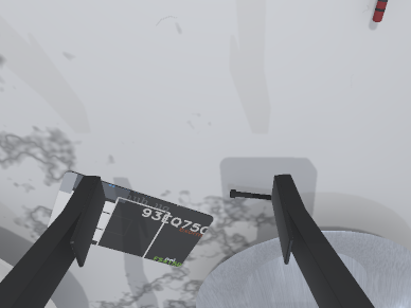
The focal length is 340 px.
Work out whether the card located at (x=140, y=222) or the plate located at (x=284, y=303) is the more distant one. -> the plate
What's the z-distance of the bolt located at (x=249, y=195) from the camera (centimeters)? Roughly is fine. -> 19 cm
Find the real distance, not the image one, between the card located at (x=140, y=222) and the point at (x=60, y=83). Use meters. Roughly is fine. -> 0.09 m
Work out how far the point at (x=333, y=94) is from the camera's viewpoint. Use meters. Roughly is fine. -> 0.15 m
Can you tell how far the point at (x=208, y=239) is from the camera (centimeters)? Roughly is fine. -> 21 cm
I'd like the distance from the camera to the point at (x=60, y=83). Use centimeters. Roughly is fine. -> 15 cm
